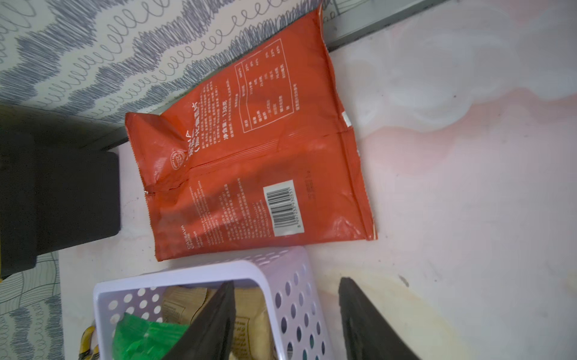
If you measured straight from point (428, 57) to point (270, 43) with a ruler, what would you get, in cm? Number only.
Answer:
14.0
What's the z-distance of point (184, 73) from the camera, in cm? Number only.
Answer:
26.5
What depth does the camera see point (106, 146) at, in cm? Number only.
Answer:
38.2
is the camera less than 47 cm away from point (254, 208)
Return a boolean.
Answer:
true
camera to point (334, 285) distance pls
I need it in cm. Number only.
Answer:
18.5
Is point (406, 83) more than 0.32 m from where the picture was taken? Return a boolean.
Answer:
false
